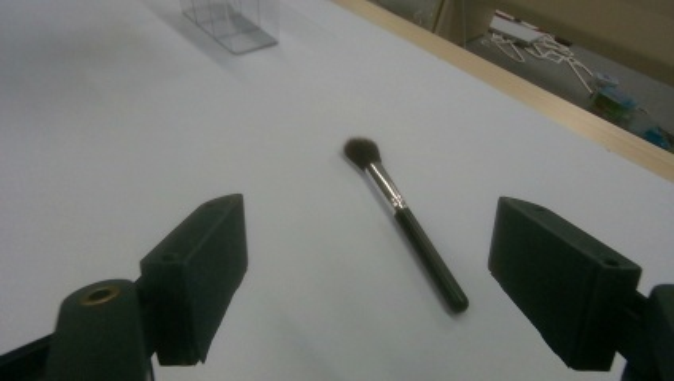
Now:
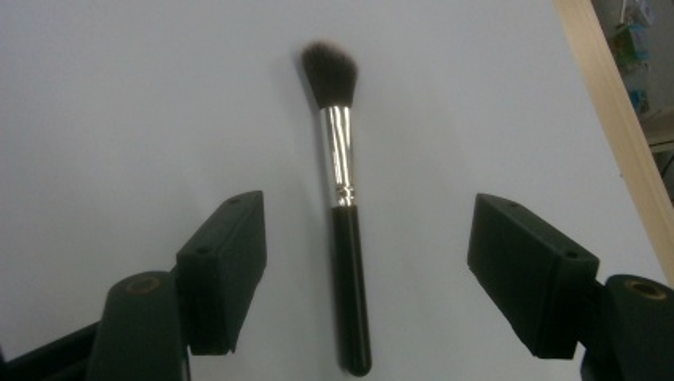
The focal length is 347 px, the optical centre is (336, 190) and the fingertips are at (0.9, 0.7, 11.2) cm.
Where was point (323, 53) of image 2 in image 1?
[353, 141]
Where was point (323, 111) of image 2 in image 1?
[366, 171]
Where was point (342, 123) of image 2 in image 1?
[379, 170]
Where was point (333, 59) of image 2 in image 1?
[359, 142]
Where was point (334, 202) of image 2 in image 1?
[393, 211]
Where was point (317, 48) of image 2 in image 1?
[349, 141]
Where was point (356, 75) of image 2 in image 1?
[377, 146]
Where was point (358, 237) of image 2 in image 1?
[418, 225]
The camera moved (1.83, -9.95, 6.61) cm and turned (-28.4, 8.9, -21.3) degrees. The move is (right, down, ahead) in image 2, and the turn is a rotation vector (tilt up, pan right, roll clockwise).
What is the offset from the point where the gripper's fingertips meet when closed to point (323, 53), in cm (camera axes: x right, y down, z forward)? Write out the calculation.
Same point in image 1: (353, 141)
Lens distortion: small
Without the rotation = (353, 141) rotated by (28.4, -8.9, 21.3) degrees = (354, -60)
Shift in y = -60 - 53 = -113 px
Pixels from centre = -60 - 190 = -250 px
Depth = (focal length × move down - pixels from centre × move ahead) / shift = (347 × (-9.95) - (-250) × 6.61) / (-113) = (-3452.65 - (-1652.5)) / (-113) = -1800.15 / (-113) = 15.9 cm
Right of the camera = (x - centre x) × depth / focal length = (323 - 336) × 15.9 / 347 = -0.6 cm
Down from the camera = (y - centre y) × depth / focal length = (53 - 190) × 15.9 / 347 = -6.3 cm
From the fingertips = (right, down, depth) - fingertips = (-0.6, -6.3, 15.9) - (0.9, 0.7, 11.2) = (-1.5, -7.0, 4.7) cm
Between the fingers? no
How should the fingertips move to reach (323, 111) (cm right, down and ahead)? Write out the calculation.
Same point in image 1: (366, 171)
Lens distortion: small
Without the rotation = (366, 171) rotated by (28.4, -8.9, 21.3) degrees = (354, -14)
Shift in y = -14 - 111 = -125 px
Pixels from centre = -14 - 190 = -204 px
Depth = (focal length × move down - pixels from centre × move ahead) / shift = (347 × (-9.95) - (-204) × 6.61) / (-125) = (-3452.65 - (-1348.44)) / (-125) = -2104.21 / (-125) = 16.8 cm
Right of the camera = (x - centre x) × depth / focal length = (323 - 336) × 16.8 / 347 = -0.6 cm
Down from the camera = (y - centre y) × depth / focal length = (111 - 190) × 16.8 / 347 = -3.8 cm
From the fingertips = (right, down, depth) - fingertips = (-0.6, -3.8, 16.8) - (0.9, 0.7, 11.2) = (-1.5, -4.5, 5.6) cm
Between the fingers? no
